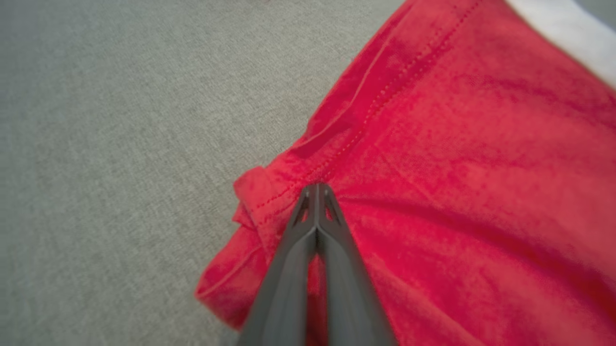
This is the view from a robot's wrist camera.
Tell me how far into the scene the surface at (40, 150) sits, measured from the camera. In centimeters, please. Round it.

12 cm

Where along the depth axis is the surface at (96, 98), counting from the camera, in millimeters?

131 mm

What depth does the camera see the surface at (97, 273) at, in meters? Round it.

0.09 m

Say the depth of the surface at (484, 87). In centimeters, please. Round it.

13 cm

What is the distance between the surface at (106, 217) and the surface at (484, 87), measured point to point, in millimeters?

201 mm

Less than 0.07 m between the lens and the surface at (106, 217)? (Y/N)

N

